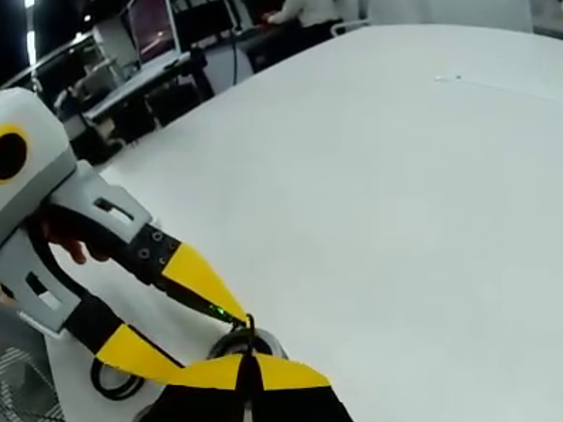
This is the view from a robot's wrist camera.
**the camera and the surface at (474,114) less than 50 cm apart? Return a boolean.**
true

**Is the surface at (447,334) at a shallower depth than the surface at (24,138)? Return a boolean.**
false

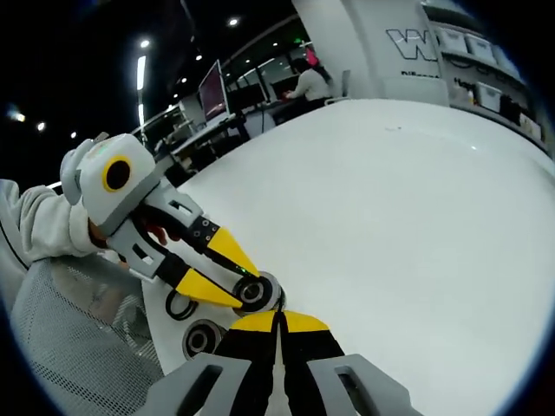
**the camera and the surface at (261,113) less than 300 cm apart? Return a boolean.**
true

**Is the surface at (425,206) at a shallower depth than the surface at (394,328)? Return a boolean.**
false

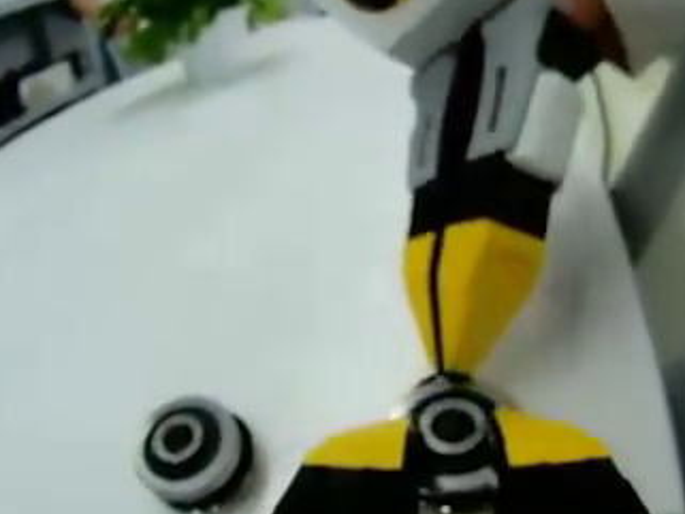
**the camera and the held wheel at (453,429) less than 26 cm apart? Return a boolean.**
true

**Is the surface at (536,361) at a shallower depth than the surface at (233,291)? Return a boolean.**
true

